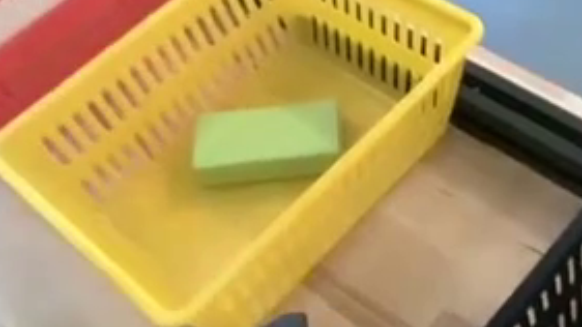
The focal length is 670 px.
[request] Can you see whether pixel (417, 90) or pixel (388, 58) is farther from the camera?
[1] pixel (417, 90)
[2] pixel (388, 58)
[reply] 2
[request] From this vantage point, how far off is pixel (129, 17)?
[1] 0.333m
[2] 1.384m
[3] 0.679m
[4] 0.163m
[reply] 1
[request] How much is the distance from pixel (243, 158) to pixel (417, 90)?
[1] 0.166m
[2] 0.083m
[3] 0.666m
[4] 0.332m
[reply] 2
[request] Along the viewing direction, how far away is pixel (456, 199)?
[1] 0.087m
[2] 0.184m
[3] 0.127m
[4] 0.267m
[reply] 4
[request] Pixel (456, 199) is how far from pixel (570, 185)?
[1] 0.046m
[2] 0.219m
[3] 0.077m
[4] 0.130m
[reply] 1
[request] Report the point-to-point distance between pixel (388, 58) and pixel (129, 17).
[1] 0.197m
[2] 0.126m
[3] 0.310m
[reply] 2
